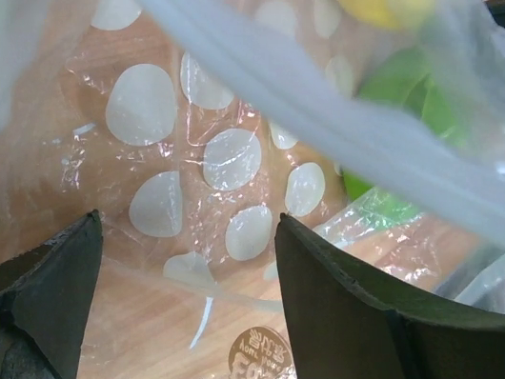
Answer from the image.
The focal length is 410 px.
From the end effector fingertips to the round brown stamp near (261, 357) it is 0.121 meters.
